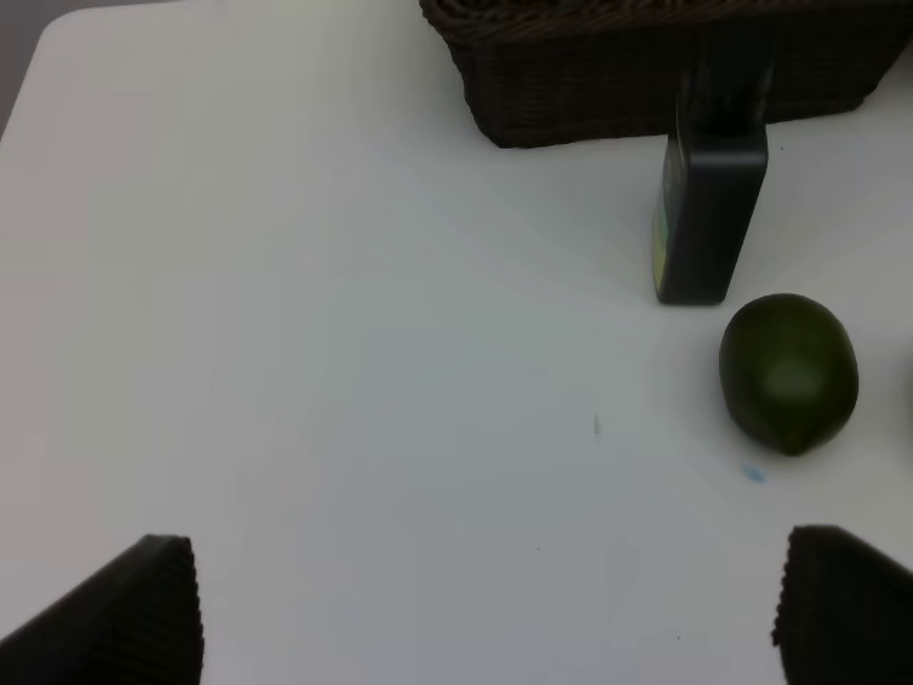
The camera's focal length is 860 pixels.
Input: Is the gripper currently to the right of the green fruit at 788,371, so that it must move left?
A: Yes B: No
Output: B
Input: The green fruit at 788,371 — how far ahead of the fingertips along the approach axis?
A: 232 millimeters B: 106 millimeters
Output: A
Input: How far to go forward till I'm level with the dark green bottle at 712,213?
A: 174 millimeters B: 278 millimeters
Output: B
Input: How far left/right must the TCP travel to sit in line with the dark green bottle at 712,213?
A: left 109 millimeters B: right 109 millimeters
Output: B
